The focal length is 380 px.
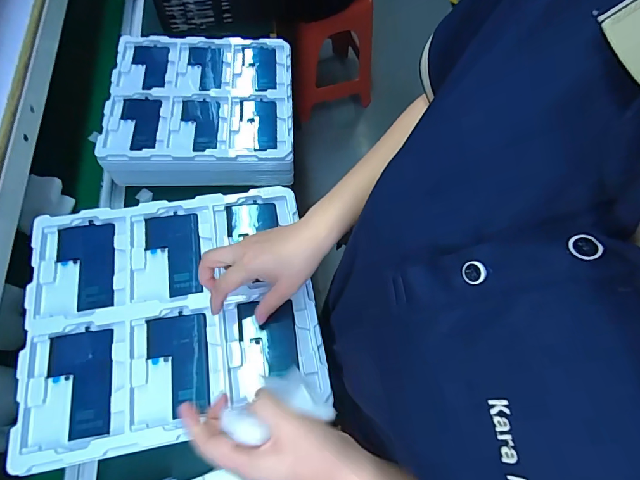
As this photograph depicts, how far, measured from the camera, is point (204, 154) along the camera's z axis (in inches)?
24.70

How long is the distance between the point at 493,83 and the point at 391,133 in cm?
21.3

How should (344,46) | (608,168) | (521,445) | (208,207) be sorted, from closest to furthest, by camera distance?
(608,168) → (521,445) → (208,207) → (344,46)

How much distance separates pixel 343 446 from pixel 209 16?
2.922 feet

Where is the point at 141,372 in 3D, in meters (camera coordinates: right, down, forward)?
(-0.194, 0.144, 0.408)

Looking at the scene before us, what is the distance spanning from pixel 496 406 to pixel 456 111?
0.162 meters

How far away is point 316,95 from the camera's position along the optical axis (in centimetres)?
147.8

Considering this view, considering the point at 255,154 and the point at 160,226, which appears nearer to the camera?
the point at 160,226

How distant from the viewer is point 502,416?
17.5cm

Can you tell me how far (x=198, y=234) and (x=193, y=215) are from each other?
0.029 m

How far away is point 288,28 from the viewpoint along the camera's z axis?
1202 millimetres

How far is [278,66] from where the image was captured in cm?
72.2

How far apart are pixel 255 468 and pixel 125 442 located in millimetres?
181

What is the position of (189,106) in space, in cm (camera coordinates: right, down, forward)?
(-23.3, -23.9, 66.9)

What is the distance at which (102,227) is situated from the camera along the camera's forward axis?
470 mm

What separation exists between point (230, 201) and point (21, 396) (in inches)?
12.03

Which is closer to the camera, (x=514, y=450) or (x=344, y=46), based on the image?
(x=514, y=450)

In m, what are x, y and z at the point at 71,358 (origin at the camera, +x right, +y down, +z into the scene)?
(-0.272, 0.130, 0.411)

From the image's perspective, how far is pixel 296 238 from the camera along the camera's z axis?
383 millimetres

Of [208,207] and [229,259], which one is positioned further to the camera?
[208,207]

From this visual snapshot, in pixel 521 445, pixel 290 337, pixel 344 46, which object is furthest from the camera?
pixel 344 46

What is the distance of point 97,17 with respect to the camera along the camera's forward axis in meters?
0.941

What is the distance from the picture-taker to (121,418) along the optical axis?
38.7 centimetres
